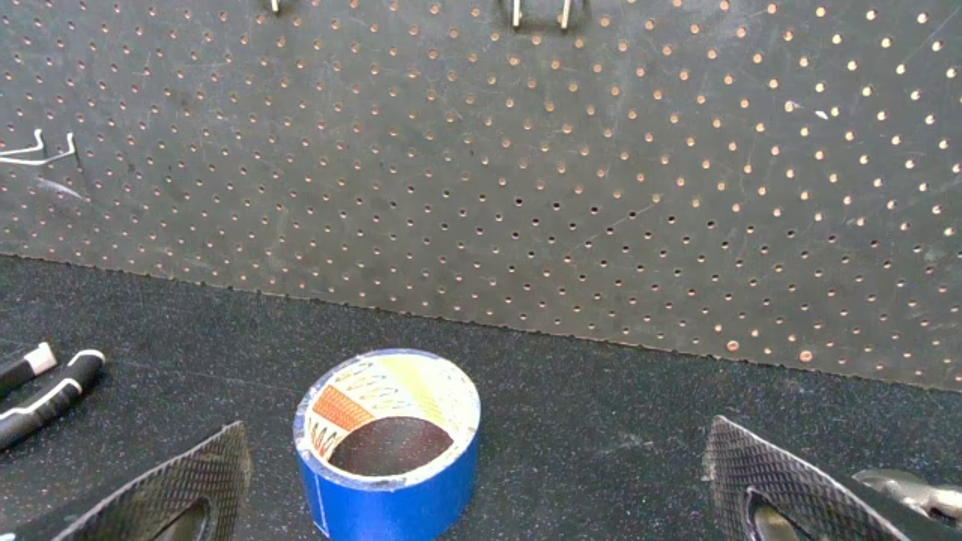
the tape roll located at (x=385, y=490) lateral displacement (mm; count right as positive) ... -39
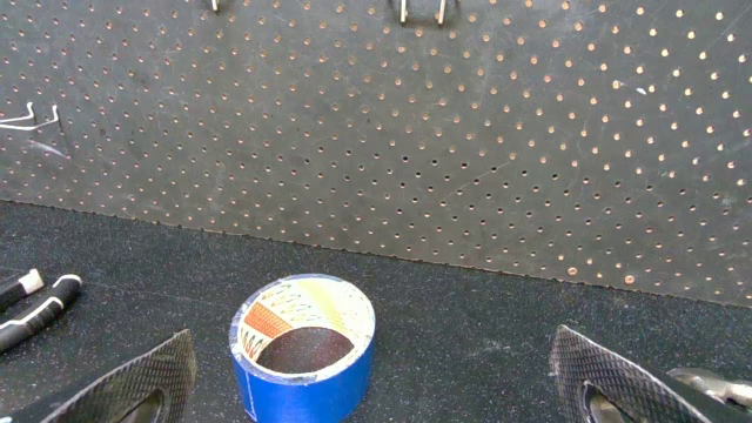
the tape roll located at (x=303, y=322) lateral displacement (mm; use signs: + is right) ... -56
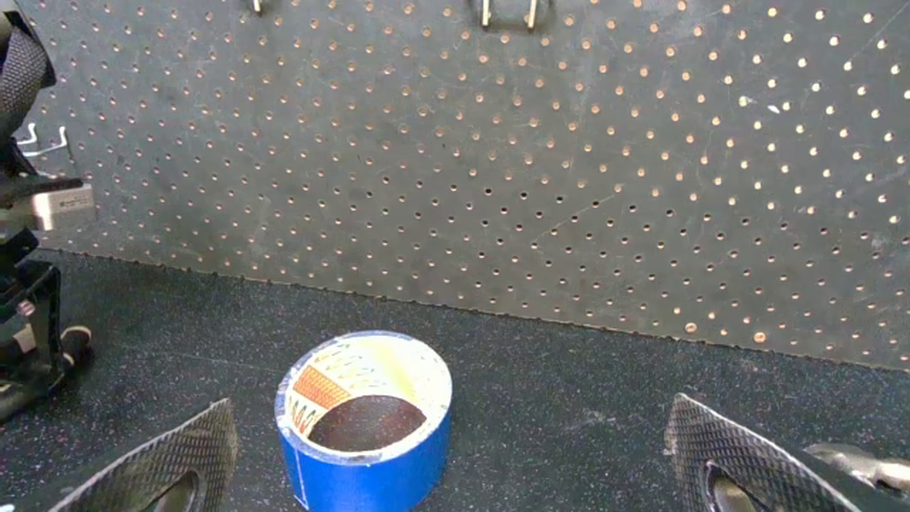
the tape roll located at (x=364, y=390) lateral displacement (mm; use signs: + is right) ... -58
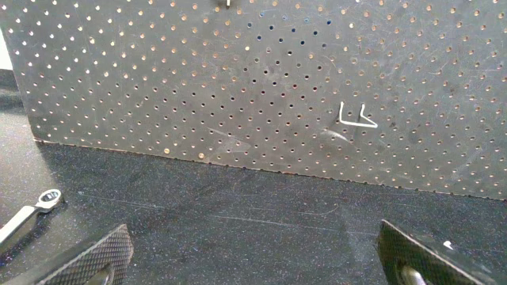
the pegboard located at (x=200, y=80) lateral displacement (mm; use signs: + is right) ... -79
